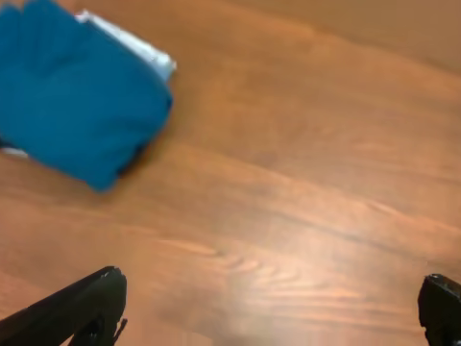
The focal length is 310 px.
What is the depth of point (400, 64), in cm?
70.4
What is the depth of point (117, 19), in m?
0.656
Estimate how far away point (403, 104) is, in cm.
66.2
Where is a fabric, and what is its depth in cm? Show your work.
Position in the image: (69, 96)
Edge pixels: (23, 148), (104, 32)
Apparent span = √((104 − 23)² + (148 − 32)²) = 141 px
Physical span ≈ 20.2 cm
Distance from the camera = focal length × physical span ÷ apparent span = 310 × 20.2 ÷ 141 = 44.4 cm
